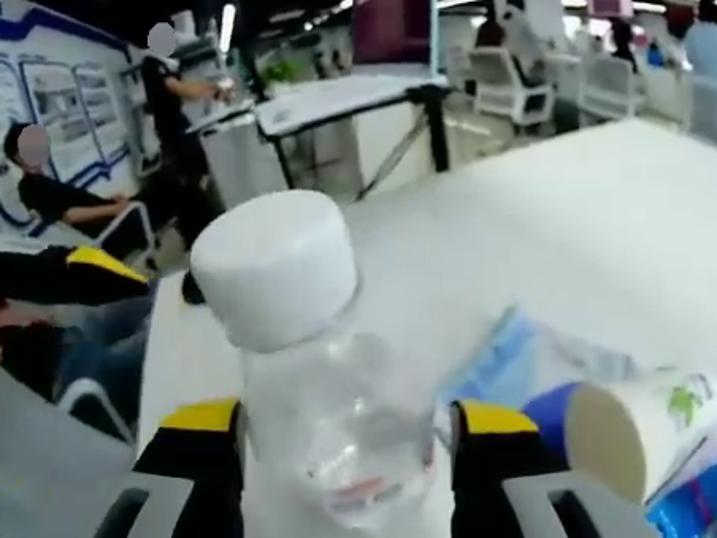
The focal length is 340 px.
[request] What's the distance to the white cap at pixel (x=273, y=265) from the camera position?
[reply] 5.6 cm
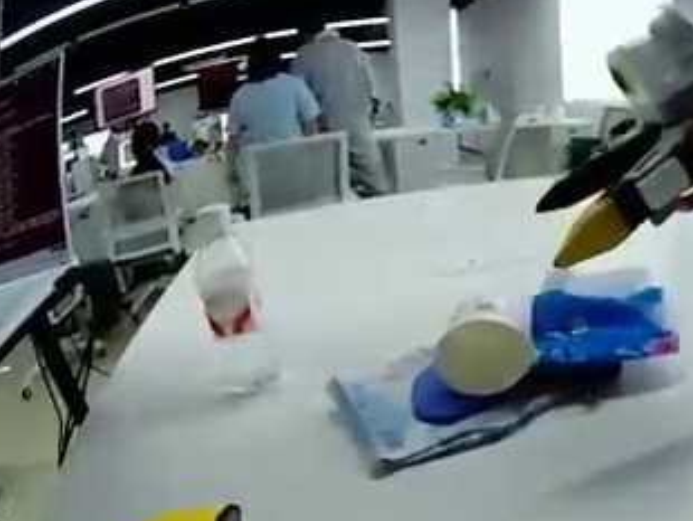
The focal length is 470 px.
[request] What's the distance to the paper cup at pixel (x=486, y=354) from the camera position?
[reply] 35.1 cm
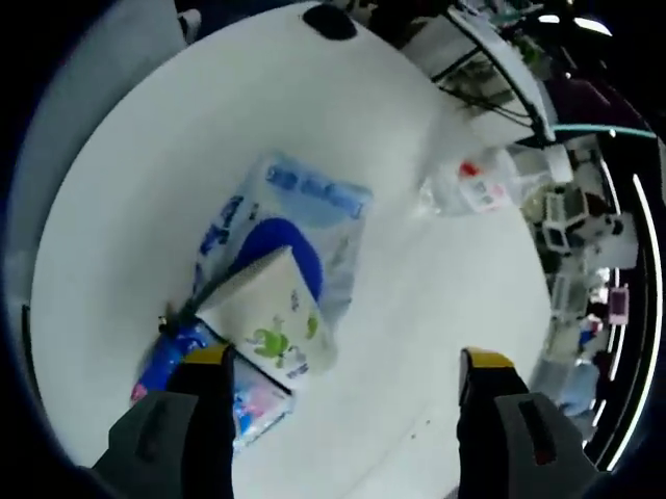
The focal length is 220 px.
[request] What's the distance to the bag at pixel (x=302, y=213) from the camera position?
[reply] 18.5 cm
